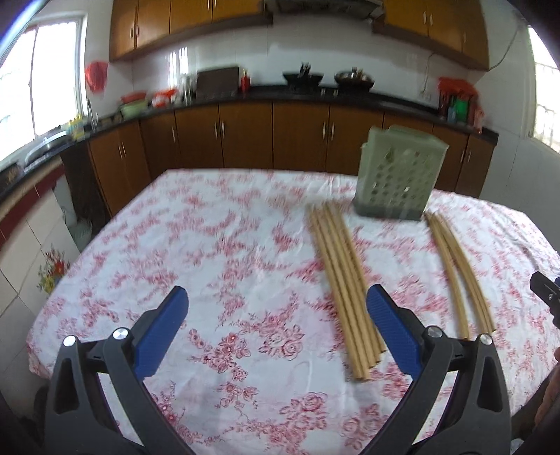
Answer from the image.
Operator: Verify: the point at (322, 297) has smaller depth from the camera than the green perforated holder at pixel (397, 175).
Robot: Yes
